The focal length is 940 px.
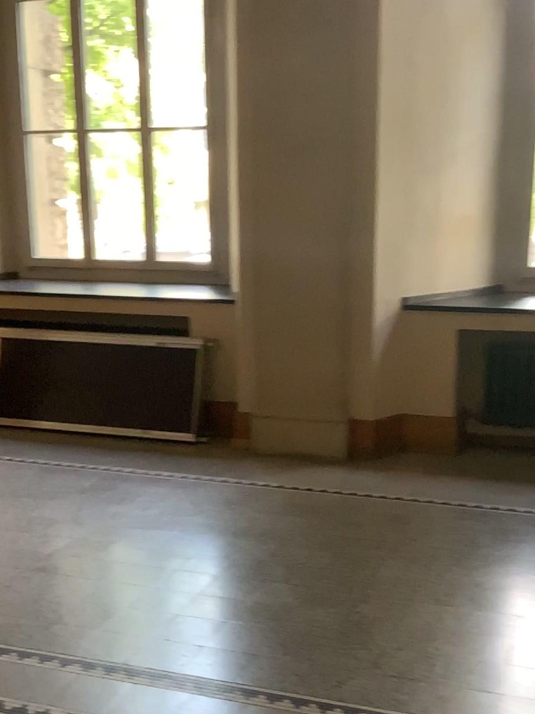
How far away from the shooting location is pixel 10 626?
333 cm

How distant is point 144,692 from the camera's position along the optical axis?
2.86 meters

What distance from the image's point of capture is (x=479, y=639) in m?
3.19

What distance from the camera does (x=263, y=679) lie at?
2940 mm

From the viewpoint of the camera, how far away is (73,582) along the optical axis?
3.73 m

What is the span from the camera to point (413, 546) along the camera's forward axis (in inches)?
161

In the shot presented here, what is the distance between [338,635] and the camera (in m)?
3.25

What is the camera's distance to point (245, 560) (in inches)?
156
